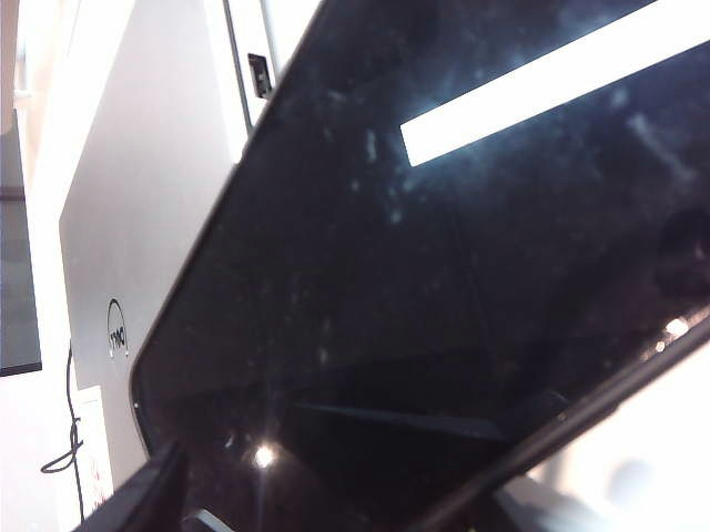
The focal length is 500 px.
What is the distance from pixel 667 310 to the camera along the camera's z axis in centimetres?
6.5

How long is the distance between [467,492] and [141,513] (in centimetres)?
5.2

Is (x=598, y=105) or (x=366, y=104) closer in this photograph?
(x=598, y=105)

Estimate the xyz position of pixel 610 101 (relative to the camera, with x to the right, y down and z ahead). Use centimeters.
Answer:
(3.4, -2.2, 6.9)

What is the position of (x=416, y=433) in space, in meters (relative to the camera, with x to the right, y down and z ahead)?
(0.011, 0.033, 0.098)

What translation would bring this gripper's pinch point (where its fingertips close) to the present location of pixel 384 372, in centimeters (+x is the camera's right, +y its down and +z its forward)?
(1.4, -1.5, 0.9)

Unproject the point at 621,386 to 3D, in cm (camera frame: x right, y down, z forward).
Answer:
(3.5, 1.7, 6.9)

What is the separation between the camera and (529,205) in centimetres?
7.8

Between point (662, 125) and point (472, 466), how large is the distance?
2.34 inches

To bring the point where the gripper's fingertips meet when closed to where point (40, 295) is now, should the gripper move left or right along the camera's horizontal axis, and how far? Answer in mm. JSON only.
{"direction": "left", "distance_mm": 339}

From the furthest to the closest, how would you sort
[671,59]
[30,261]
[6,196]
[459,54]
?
[6,196]
[30,261]
[459,54]
[671,59]

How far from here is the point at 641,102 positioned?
0.216 feet

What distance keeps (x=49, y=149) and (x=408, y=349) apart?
44.6cm

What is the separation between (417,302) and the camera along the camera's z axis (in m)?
0.097

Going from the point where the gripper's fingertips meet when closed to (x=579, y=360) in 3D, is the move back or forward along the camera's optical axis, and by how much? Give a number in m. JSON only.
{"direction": "back", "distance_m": 0.023}

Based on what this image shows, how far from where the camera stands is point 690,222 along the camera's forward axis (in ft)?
0.207

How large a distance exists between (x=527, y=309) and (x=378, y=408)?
42 mm

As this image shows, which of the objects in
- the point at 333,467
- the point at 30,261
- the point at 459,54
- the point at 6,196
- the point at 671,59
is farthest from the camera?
the point at 6,196

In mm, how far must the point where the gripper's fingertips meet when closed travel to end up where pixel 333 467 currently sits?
22

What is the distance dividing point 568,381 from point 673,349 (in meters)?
0.014

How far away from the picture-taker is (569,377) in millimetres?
73

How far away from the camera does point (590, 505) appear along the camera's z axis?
0.073 m

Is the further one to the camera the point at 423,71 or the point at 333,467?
the point at 333,467

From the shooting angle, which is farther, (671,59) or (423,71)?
(423,71)

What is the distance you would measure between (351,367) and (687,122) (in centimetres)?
7.7

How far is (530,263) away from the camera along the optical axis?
0.079 metres

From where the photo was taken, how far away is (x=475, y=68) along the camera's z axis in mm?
84
